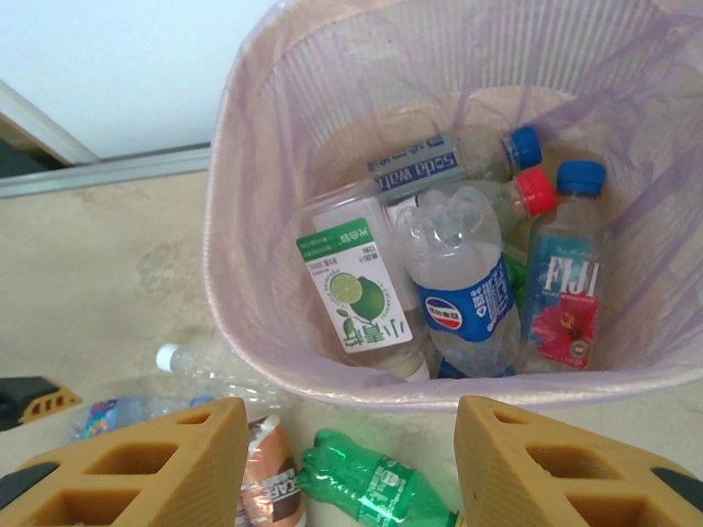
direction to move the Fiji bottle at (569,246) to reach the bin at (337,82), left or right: left
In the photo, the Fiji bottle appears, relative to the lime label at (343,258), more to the right.
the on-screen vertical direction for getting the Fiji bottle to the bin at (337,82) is up
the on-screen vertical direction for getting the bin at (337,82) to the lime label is down
